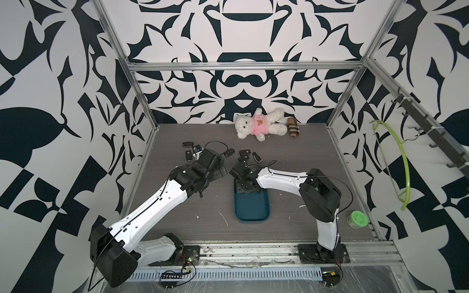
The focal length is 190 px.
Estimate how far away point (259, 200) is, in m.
0.901
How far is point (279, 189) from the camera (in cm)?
60.8
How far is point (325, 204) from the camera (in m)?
0.509
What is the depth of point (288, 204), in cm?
89.8
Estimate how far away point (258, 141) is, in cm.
111.8
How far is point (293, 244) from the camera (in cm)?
79.1
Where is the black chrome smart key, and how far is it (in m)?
(257, 157), 1.051 m
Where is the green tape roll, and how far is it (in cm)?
(357, 219), 80.5 cm
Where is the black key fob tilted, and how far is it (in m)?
(228, 152), 1.063 m
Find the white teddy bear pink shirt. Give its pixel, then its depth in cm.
(260, 125), 111.2 cm
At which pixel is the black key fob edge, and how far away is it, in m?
(241, 152), 1.065 m
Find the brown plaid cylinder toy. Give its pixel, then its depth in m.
(293, 129), 1.160 m
